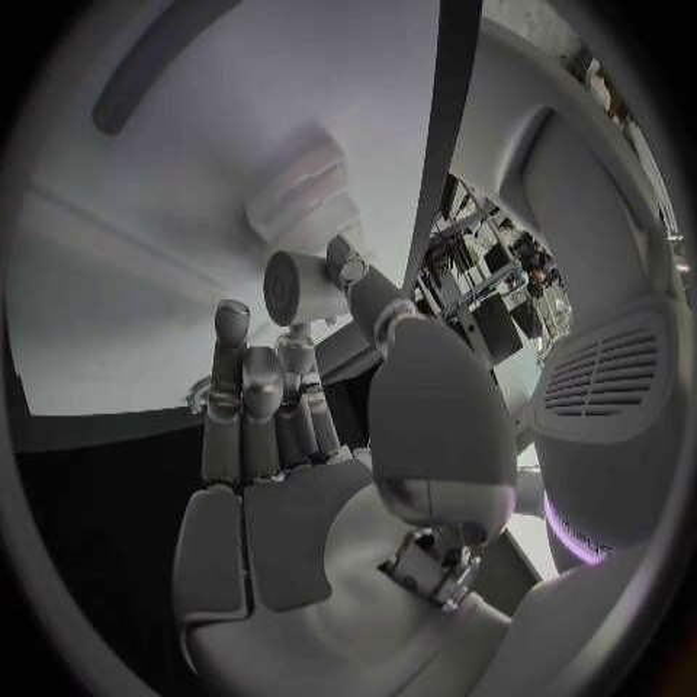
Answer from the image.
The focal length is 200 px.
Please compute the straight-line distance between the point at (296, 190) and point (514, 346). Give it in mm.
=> Around 1288 millimetres.
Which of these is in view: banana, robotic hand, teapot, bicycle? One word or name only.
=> Hand
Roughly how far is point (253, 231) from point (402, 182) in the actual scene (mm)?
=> Around 108 millimetres.
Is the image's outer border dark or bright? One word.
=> Dark
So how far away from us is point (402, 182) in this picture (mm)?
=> Around 120 millimetres.
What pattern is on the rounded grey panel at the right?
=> Parallel vent slots
